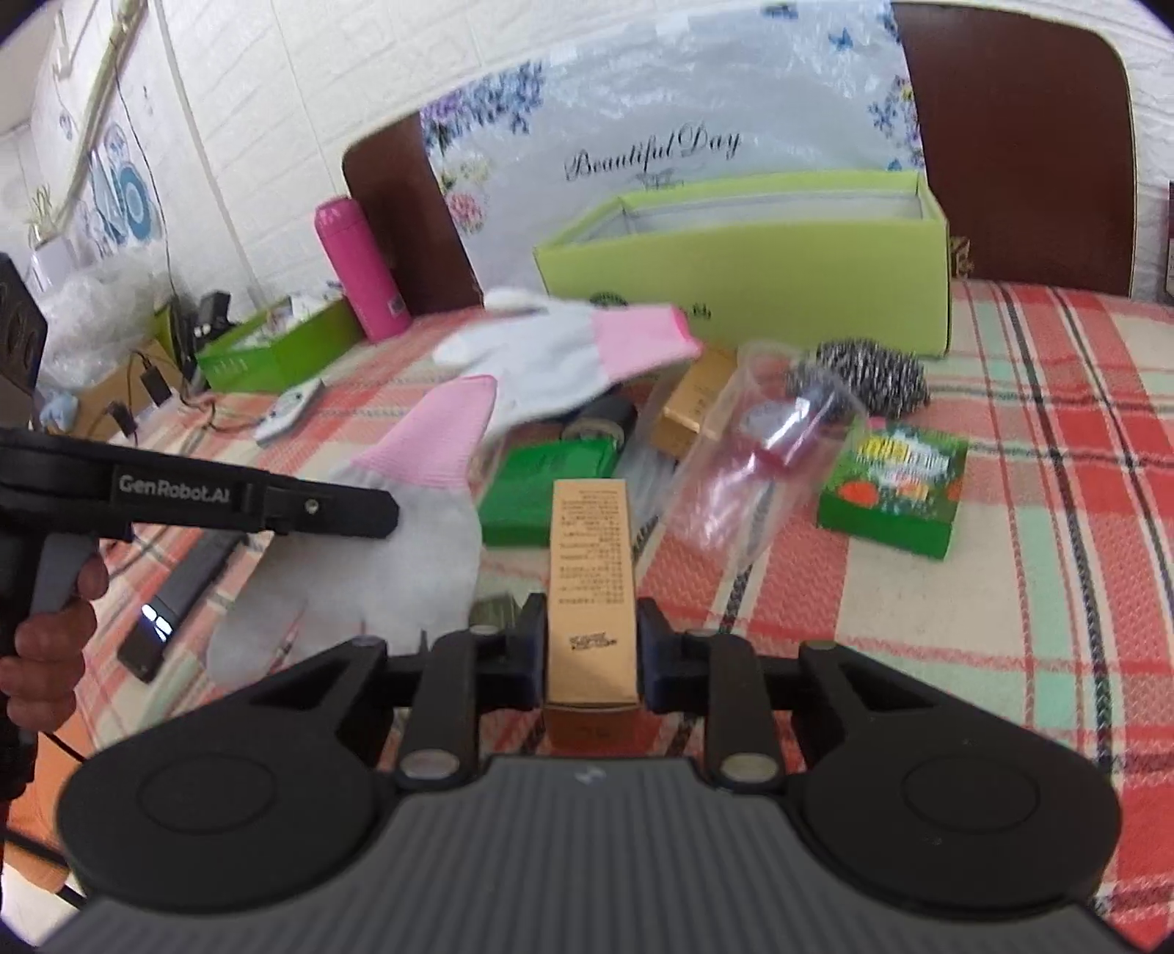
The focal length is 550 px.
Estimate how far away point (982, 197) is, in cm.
31.6
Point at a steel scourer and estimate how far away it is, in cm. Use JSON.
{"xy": [863, 375], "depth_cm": 24.6}
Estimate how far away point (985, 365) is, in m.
0.270
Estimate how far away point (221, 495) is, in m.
0.126
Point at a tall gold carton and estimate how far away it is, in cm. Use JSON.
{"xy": [591, 580], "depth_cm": 13.1}
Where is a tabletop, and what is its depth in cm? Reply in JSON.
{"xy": [1028, 588], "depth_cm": 16.2}
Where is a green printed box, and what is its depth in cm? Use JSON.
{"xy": [892, 489], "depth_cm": 20.2}
